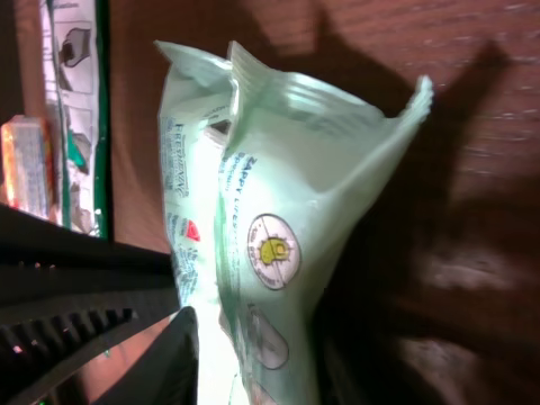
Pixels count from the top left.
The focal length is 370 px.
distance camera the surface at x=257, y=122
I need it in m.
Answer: 0.079 metres, roughly.
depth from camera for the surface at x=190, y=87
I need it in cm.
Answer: Roughly 10.2 centimetres from the viewpoint.
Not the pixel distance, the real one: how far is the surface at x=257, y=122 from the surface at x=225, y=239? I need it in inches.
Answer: It comes to 1.0 inches.
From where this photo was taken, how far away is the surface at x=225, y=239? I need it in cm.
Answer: About 8.1 centimetres from the camera.
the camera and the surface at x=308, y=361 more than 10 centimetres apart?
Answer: No.
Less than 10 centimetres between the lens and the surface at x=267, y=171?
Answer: Yes.
